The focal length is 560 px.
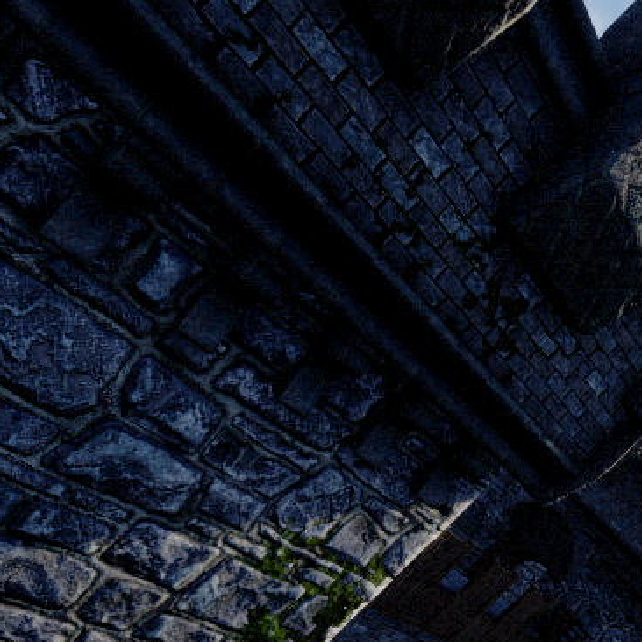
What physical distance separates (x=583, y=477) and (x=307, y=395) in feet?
10.6

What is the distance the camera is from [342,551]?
18.8 ft

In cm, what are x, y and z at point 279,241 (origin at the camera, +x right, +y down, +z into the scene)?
(-25, -50, 371)

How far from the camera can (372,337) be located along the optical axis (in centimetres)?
425

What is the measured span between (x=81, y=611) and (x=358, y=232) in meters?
4.10

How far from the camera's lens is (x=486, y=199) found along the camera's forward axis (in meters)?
3.99

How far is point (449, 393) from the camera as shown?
4.77 metres

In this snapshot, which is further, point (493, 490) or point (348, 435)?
point (493, 490)

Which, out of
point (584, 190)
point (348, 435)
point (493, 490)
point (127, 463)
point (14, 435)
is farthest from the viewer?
point (493, 490)

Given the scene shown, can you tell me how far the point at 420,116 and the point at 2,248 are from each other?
8.83 ft

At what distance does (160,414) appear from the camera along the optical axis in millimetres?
4428

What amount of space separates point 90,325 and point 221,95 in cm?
182

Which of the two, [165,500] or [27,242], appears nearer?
[27,242]

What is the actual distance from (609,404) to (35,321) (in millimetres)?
5083

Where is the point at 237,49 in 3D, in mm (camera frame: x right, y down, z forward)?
(-424, -1426, 3146)

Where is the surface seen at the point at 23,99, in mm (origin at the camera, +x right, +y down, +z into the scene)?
(-1630, -1215, 3379)

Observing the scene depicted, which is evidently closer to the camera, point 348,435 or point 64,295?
point 64,295

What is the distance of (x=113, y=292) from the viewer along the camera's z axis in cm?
395

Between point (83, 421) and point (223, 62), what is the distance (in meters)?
2.69

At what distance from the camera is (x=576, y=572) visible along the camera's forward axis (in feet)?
46.4

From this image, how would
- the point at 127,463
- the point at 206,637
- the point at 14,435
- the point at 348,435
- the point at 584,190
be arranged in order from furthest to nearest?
the point at 206,637 → the point at 348,435 → the point at 127,463 → the point at 14,435 → the point at 584,190

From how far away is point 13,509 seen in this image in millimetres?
4366

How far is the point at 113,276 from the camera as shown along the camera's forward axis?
12.8ft
